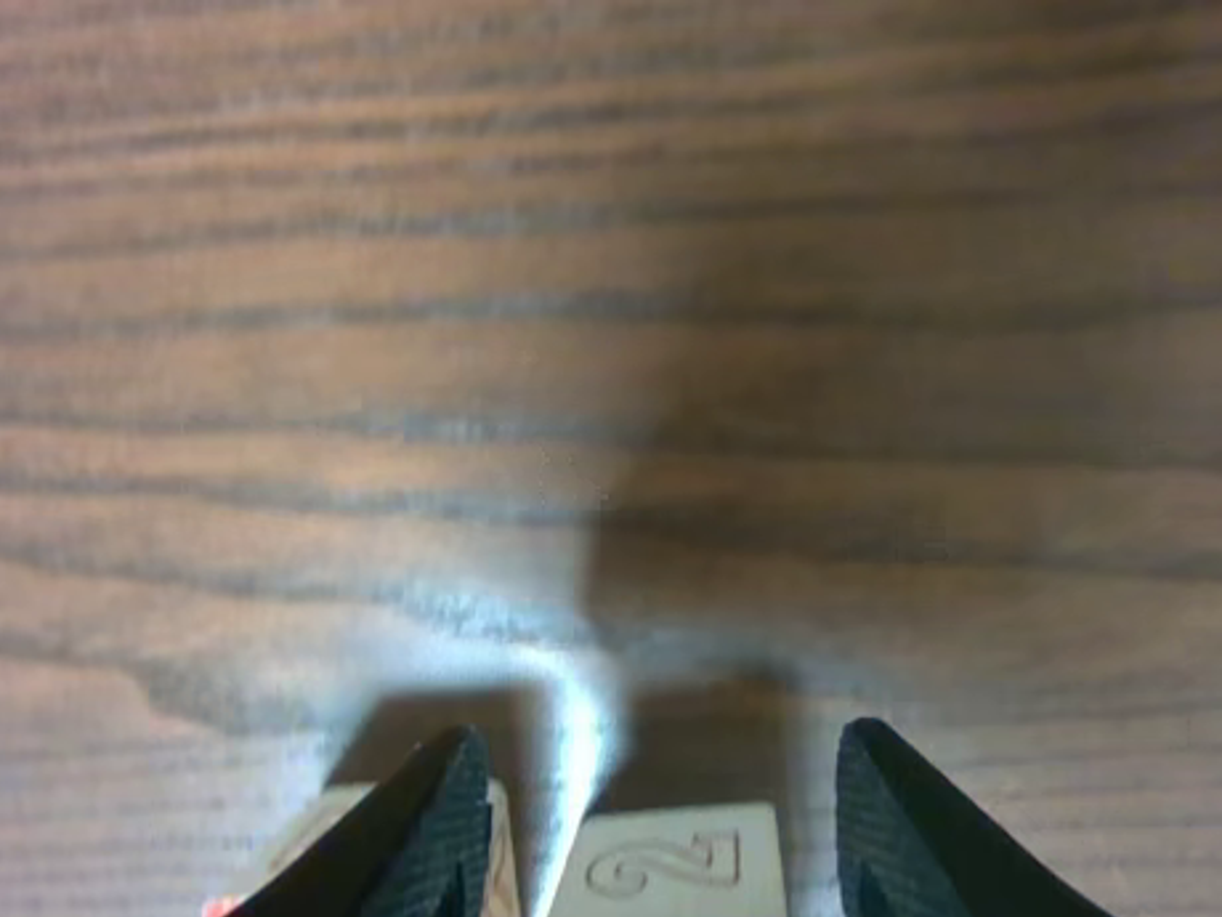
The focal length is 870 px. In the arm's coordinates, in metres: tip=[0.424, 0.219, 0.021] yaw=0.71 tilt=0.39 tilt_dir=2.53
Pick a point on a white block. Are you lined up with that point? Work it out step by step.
White block: pixel (673, 873)
Where the gripper would land: (671, 701)
Error right in the picture ≈ 0.002 m
Error up in the picture ≈ -0.016 m
Picture right, in the arm's axes = (cos(yaw), sin(yaw)) = (cos(0.71), sin(0.71)) = (0.758, 0.652)
Picture up, in the arm's axes = (-sin(yaw), cos(yaw)) = (-0.652, 0.758)
Move = error right · picture right + error up · picture up = 0.002 · (0.758, 0.652) + (-0.016) · (-0.652, 0.758) = (0.012, -0.011) m
Target = tip + move = (0.424, 0.219) + (0.012, -0.011) = (0.436, 0.208) m
Distance to move = √(0.012² + (-0.011)²) = 0.016 m
Lined up (within 0.02 m)? 0.016 < 0.02, so yes
